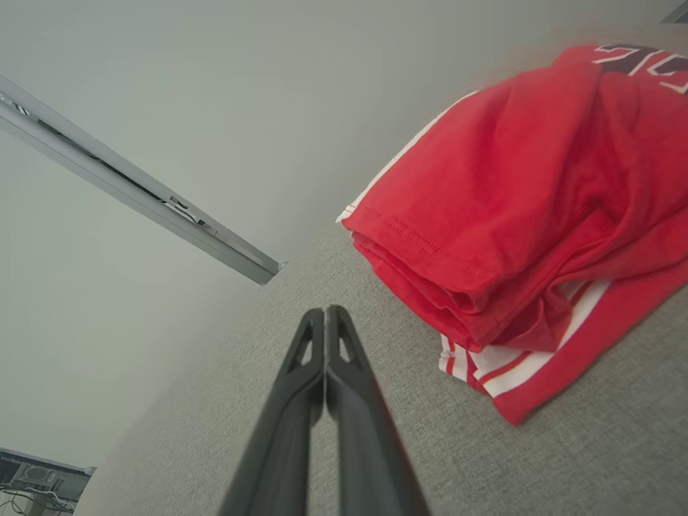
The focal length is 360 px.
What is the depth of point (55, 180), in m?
0.63
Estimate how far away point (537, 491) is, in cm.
15.0
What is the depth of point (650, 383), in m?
0.14
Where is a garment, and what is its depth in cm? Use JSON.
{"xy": [552, 187], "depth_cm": 14.8}
